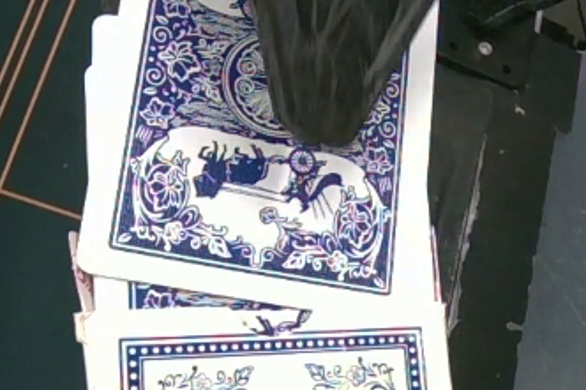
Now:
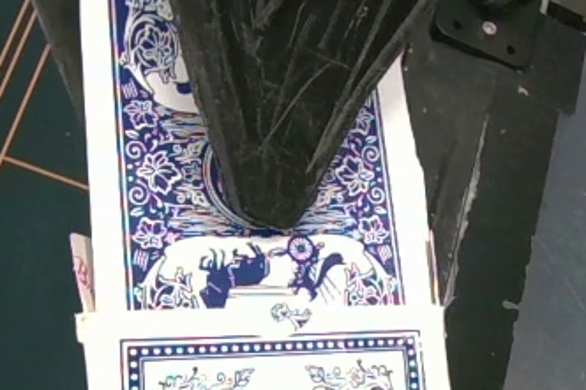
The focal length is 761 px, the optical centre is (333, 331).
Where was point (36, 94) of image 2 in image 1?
[32, 125]
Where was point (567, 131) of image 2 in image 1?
[564, 149]
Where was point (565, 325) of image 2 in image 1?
[569, 345]
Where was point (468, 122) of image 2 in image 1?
[466, 143]
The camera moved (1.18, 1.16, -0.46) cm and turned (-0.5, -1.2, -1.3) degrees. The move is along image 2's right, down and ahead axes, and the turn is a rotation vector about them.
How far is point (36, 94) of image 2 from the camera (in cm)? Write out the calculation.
In image 1: (32, 125)
Lens distortion: small
With the camera's turn undone = (32, 125) rotated by (0.5, 1.2, 1.3) degrees = (54, 113)
Parallax in y = 113 - 94 = 19 px
Pixels from centre = 113 - 331 = -218 px
Depth = (focal length * move down - pixels from centre * move ahead) / parallax = (761 * 1.16 - (-218) * (-0.46)) / 19 = (882.76 - 100.28) / 19 = 782.48 / 19 = 41.2 cm
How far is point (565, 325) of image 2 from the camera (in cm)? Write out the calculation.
In image 1: (569, 345)
Lens distortion: small
With the camera's turn undone = (569, 345) rotated by (0.5, 1.2, 1.3) degrees = (586, 344)
Parallax in x = 586 - 565 = 21 px
Pixels from centre = 586 - 333 = 253 px
Depth = (focal length * move right - pixels from centre * move ahead) / parallax = (761 * 1.18 - 253 * (-0.46)) / 21 = (897.98 - (-116.38)) / 21 = 1014.36 / 21 = 48.3 cm
